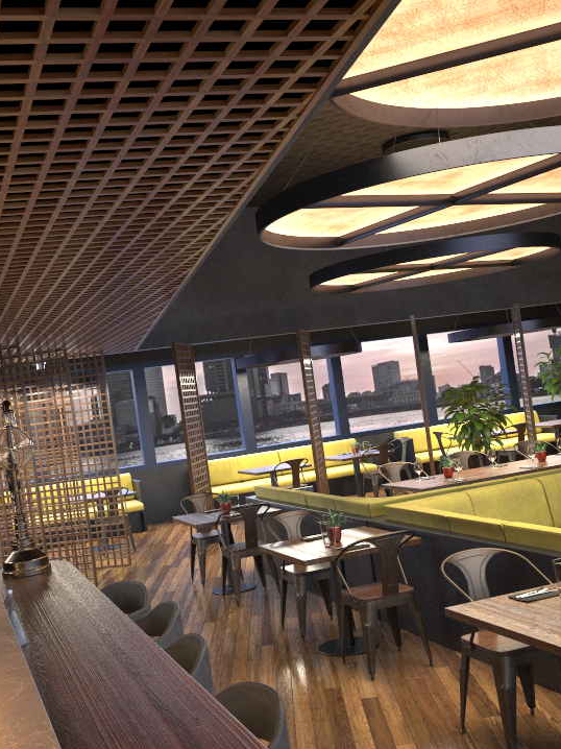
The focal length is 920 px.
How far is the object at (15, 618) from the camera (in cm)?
340.9
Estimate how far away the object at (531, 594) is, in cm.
444.3
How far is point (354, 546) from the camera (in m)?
6.389
